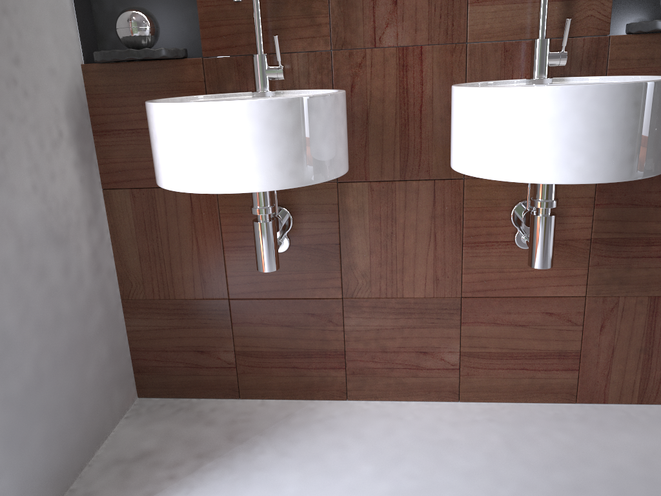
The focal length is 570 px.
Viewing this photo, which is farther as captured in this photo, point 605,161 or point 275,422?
point 275,422

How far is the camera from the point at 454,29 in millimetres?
1318

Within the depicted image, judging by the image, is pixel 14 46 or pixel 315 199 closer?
pixel 14 46

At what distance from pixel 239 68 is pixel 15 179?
561mm

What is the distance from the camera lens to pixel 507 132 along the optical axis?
1018 mm

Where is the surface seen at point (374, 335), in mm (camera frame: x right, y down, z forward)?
(122, 240, 1573)

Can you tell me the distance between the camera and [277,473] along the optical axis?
137 cm

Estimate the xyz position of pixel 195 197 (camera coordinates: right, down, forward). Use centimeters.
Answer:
(-35, -13, 150)

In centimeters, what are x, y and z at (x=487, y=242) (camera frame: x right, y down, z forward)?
(40, -1, 146)

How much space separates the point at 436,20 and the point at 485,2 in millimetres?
115

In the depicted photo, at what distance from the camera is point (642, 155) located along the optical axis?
99 centimetres

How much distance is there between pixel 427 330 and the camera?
155 centimetres

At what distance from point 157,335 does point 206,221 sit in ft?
1.25

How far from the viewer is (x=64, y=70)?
53.5 inches

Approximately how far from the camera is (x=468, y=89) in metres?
1.07

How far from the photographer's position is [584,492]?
1.26 m

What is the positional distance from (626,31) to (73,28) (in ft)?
4.29

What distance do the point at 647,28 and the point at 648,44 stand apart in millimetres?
69

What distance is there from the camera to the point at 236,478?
4.44 feet

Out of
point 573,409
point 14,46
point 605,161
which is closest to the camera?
point 605,161

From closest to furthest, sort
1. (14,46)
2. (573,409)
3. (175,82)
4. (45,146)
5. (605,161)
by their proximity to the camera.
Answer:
(605,161) → (14,46) → (45,146) → (175,82) → (573,409)

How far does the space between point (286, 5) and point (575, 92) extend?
2.34 ft

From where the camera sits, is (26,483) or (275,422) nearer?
(26,483)
